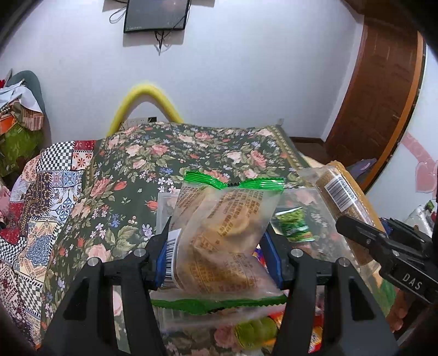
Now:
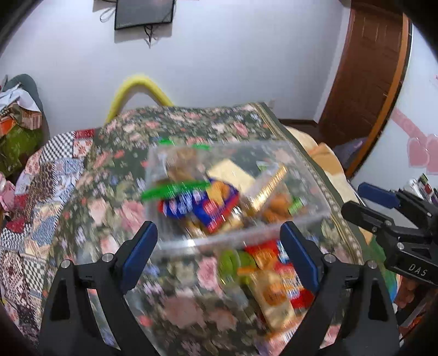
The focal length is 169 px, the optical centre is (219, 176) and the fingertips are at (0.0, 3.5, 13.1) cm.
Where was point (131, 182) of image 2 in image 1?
[136, 228]
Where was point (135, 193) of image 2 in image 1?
[140, 244]
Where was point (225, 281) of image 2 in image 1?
[245, 345]
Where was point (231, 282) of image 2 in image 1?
[252, 347]
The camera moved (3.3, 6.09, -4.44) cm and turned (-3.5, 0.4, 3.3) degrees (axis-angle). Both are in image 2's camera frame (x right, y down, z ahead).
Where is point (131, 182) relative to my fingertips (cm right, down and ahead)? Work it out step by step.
Match in image 1: (136, 228)
Lens distortion: too large to triangulate
Depth ~ 27.4 cm
Right of the camera ~ -15.8 cm
Down from the camera ~ 1.0 cm
Offset = (right, down, depth) - fingertips = (-15.8, 1.0, 27.4) - (0.0, 3.5, 13.1) = (-15.8, -2.5, 14.3) cm
Between the fingers? no
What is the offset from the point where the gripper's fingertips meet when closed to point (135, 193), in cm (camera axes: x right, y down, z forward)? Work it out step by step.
Match in image 1: (140, 244)
Lens distortion: too large to triangulate
Depth ~ 26.4 cm
Right of the camera ~ -14.5 cm
Down from the camera ~ 2.9 cm
Offset = (right, down, depth) - fingertips = (-14.5, 2.9, 26.4) - (0.0, 3.5, 13.1) = (-14.5, -0.6, 13.3) cm
Between the fingers? no
